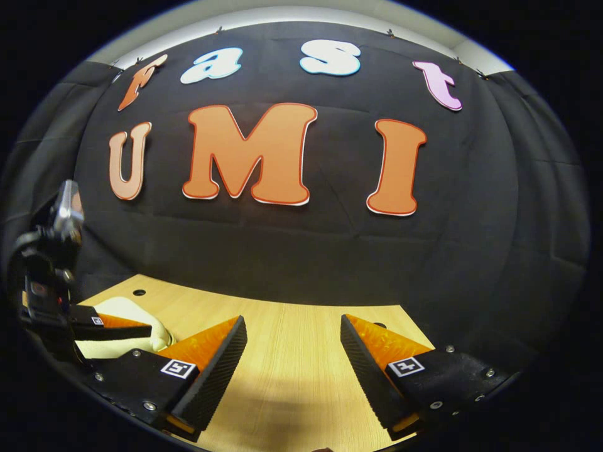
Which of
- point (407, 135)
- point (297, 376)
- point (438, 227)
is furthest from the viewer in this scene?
point (438, 227)

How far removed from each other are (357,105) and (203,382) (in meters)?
0.555

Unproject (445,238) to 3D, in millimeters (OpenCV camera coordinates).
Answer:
(429, 29, 505)

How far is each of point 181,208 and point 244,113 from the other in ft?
1.064

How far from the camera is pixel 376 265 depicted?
54.0 centimetres

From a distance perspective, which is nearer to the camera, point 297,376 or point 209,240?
point 297,376

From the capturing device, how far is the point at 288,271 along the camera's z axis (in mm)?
553

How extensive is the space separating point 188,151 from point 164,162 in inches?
3.49

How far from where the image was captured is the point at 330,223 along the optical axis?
0.496 meters

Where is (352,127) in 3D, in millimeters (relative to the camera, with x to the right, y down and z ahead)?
(118, -259, 416)

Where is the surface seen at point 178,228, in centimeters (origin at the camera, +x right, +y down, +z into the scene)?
(-34.9, -0.1, 51.8)

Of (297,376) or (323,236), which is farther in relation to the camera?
(323,236)

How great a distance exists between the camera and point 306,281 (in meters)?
0.564

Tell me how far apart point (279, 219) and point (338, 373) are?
426mm

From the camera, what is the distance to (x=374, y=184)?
0.460m

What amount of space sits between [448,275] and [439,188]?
337mm

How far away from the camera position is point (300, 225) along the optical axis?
19.70 inches

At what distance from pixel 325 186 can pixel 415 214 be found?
9.91 inches

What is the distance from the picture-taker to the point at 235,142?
16.94 inches

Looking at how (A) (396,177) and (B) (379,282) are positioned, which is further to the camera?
(B) (379,282)

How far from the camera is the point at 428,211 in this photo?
0.480 meters

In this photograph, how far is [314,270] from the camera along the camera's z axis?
1.802 feet

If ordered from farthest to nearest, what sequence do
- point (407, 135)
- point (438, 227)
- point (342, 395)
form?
point (438, 227)
point (407, 135)
point (342, 395)
